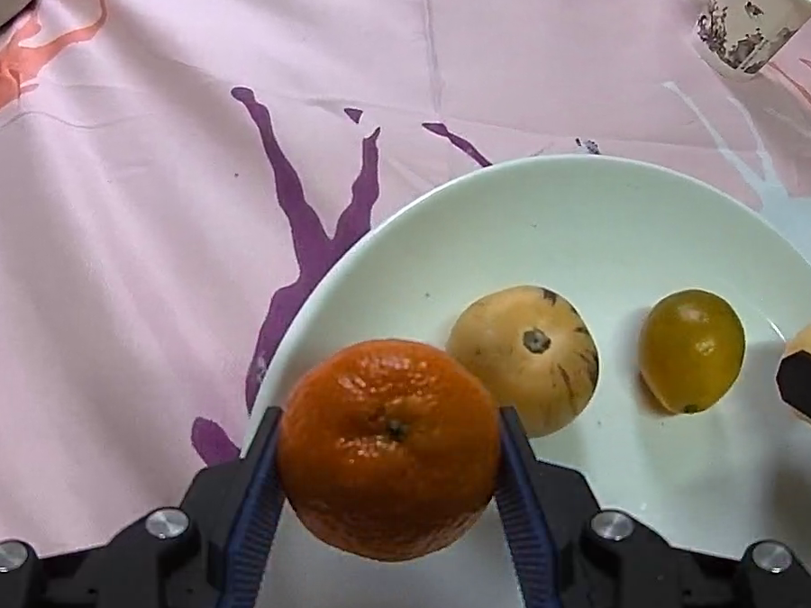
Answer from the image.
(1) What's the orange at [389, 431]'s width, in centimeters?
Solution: around 4.2 centimeters
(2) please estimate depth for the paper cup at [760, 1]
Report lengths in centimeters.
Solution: around 24.4 centimeters
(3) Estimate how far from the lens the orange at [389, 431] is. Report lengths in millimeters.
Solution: around 95 millimeters
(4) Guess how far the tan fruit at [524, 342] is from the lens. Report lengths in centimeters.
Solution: around 15.2 centimeters
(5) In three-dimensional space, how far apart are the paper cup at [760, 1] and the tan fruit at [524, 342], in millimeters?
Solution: around 274 millimeters
